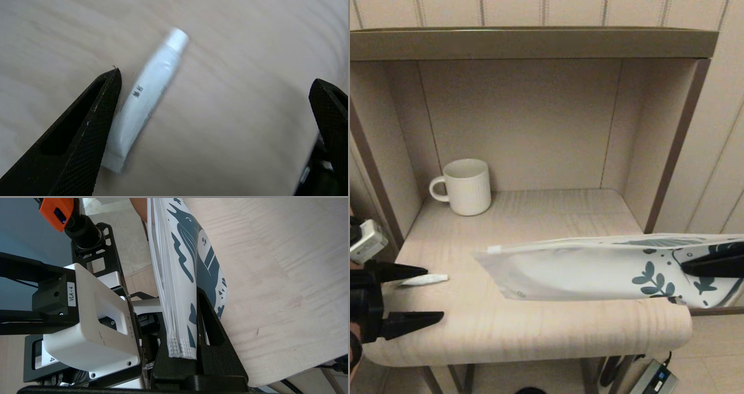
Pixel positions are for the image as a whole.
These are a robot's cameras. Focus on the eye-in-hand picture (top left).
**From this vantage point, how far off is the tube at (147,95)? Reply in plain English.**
The tube at (147,95) is at a depth of 12.2 cm.

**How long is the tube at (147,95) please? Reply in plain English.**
The object referred to as the tube at (147,95) is roughly 7.7 cm long.

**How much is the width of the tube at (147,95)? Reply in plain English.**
Edge to edge, the tube at (147,95) spans 1.4 cm.

